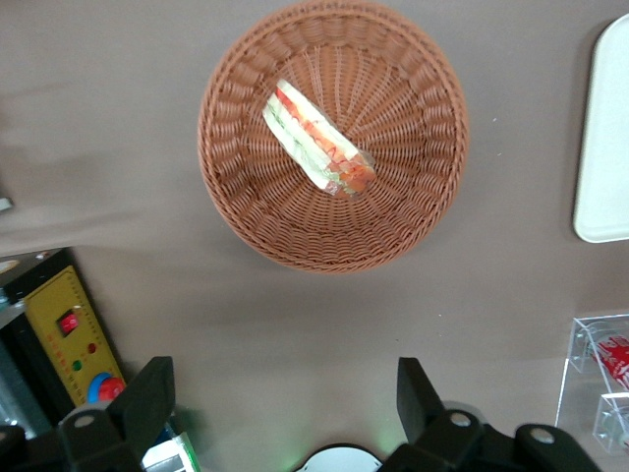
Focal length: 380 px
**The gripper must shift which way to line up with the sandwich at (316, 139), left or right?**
Right

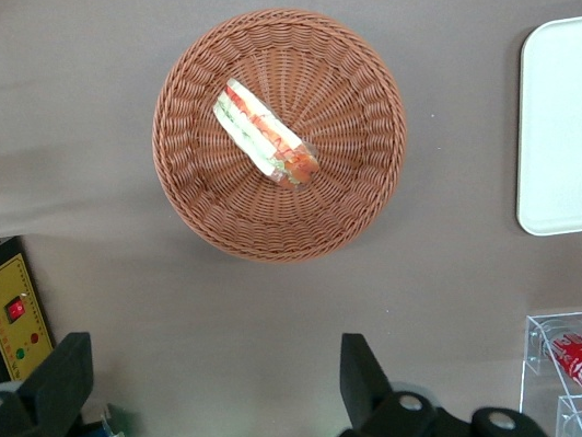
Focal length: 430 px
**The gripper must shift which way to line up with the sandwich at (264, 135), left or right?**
Right

